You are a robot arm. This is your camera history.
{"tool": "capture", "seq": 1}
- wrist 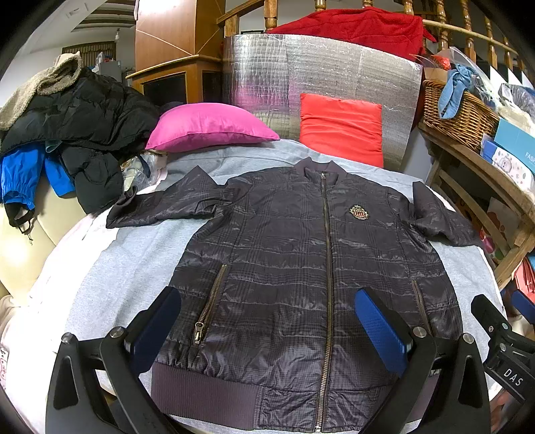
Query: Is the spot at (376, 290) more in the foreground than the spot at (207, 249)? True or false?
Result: true
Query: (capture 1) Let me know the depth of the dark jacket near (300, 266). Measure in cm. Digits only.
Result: 31
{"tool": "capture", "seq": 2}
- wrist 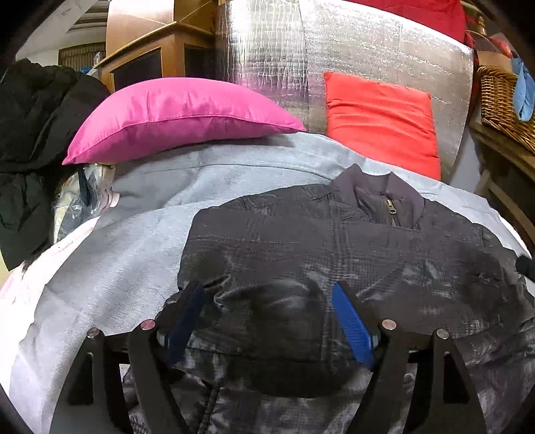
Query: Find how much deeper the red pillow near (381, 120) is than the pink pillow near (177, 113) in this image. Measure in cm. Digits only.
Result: 23
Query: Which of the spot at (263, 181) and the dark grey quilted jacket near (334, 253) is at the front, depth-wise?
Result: dark grey quilted jacket near (334, 253)
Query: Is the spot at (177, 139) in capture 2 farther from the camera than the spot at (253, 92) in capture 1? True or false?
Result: false
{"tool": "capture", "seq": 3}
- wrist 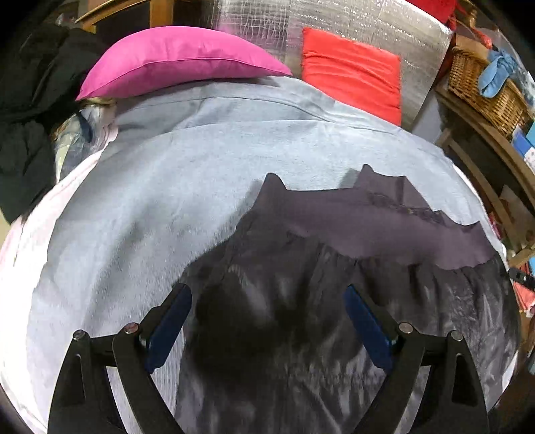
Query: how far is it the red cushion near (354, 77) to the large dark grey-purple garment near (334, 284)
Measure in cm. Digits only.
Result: 70
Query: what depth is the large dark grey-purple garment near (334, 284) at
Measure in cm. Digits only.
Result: 16
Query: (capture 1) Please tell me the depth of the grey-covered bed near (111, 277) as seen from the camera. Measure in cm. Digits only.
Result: 31
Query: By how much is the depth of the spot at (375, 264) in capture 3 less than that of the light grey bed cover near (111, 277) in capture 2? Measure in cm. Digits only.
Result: 3
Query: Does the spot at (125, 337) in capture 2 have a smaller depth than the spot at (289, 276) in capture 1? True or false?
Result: true
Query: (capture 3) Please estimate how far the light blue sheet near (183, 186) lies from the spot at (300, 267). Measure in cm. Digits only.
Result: 18
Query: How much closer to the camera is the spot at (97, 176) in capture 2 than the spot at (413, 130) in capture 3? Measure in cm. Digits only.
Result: 45
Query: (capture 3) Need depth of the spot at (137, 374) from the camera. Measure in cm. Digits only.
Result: 4
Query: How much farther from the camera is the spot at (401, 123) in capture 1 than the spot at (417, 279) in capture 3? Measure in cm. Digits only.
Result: 62
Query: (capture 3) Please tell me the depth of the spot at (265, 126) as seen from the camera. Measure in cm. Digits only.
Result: 35
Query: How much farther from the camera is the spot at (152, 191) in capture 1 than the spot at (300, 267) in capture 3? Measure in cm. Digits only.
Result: 39
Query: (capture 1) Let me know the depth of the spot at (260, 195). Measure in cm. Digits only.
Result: 47
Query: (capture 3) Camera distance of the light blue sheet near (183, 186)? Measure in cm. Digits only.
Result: 25
